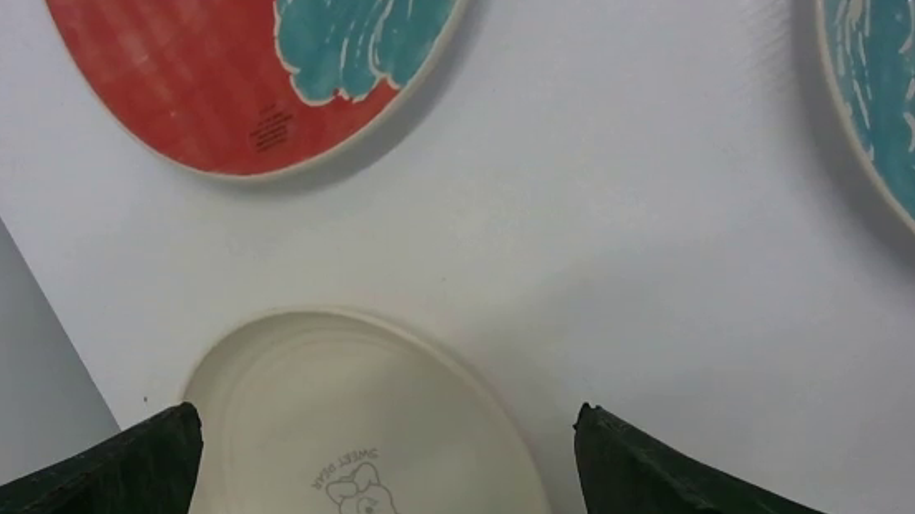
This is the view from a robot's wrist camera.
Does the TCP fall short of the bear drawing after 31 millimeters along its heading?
Yep

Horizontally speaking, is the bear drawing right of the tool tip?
Nope

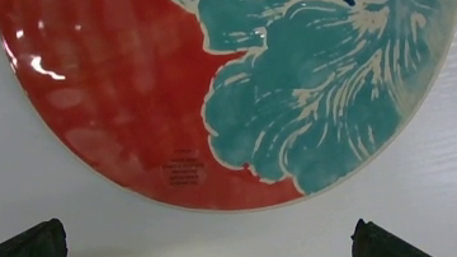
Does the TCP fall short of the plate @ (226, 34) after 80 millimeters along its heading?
Yep

